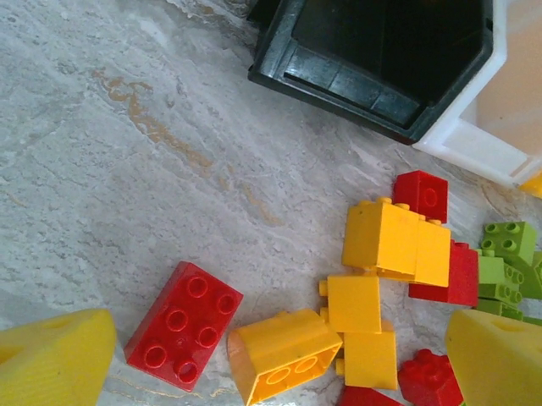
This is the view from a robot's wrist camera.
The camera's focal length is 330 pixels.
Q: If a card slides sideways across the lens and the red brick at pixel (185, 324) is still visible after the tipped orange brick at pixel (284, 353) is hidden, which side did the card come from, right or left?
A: right
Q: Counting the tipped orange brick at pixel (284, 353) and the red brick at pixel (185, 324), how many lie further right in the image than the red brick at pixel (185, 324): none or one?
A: one
